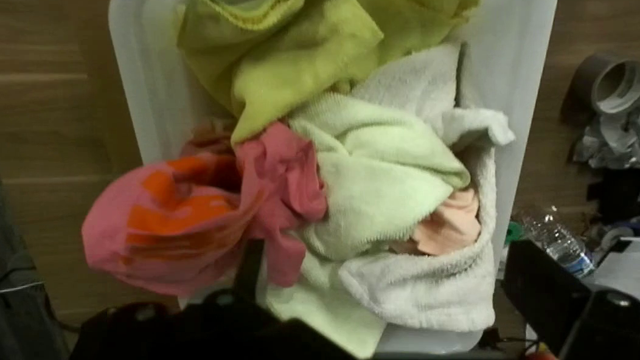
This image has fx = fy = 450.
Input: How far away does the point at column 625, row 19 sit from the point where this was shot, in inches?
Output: That's 26.0 in.
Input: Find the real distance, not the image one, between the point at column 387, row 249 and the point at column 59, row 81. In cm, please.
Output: Roughly 53.0 cm in a straight line.
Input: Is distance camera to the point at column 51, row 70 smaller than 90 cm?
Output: Yes.
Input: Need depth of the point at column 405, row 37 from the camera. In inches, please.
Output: Estimated at 13.0 in.
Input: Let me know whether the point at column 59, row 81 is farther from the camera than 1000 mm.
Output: No.
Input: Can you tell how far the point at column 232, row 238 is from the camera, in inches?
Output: 12.1 in or so.
